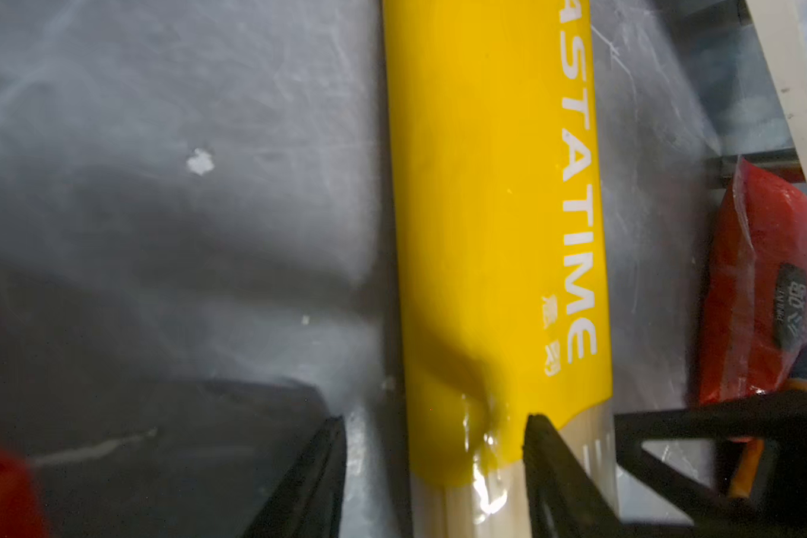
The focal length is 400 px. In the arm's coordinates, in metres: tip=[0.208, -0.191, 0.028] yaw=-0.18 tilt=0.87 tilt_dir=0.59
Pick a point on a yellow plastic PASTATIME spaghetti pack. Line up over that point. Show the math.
Yellow plastic PASTATIME spaghetti pack: at (504, 287)
Where the gripper would land: (422, 434)
Gap right in the image ≈ 0.018 m
Gap up in the image ≈ 0.033 m
Image right, in the arm's axes = (cos(yaw), sin(yaw)) = (cos(-0.18), sin(-0.18)) = (0.984, -0.179)
Image up, in the arm's axes = (-sin(yaw), cos(yaw)) = (0.179, 0.984)
Move = gap right × image right + gap up × image up = 0.018 × (0.984, -0.179) + 0.033 × (0.179, 0.984) = (0.024, 0.029) m
Goal = tip + move = (0.208, -0.191) + (0.024, 0.029) = (0.232, -0.162) m
Distance to move = √(0.024² + 0.029²) = 0.038 m
Lined up already (within 0.02 m)? 0.038 ≥ 0.02, so no
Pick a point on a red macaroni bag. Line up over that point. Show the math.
Red macaroni bag: at (768, 268)
Where the gripper would land: (422, 434)
Gap right in the image ≈ 0.252 m
Gap up in the image ≈ 0.032 m
Image right, in the arm's axes = (cos(yaw), sin(yaw)) = (cos(-0.18), sin(-0.18)) = (0.984, -0.179)
Image up, in the arm's axes = (-sin(yaw), cos(yaw)) = (0.179, 0.984)
Move = gap right × image right + gap up × image up = 0.252 × (0.984, -0.179) + 0.032 × (0.179, 0.984) = (0.254, -0.014) m
Goal = tip + move = (0.208, -0.191) + (0.254, -0.014) = (0.462, -0.205) m
Distance to move = √(0.254² + (-0.014)²) = 0.254 m
Lined up already (within 0.02 m)? 0.254 ≥ 0.02, so no
